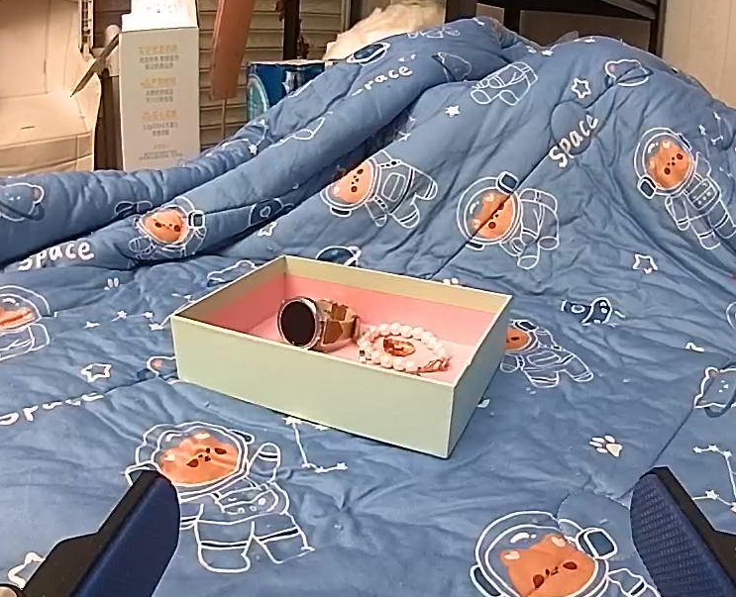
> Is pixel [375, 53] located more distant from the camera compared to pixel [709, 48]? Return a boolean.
False
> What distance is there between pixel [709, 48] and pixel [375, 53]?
About 101.0 cm.
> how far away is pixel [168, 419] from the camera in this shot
About 36.0 cm.
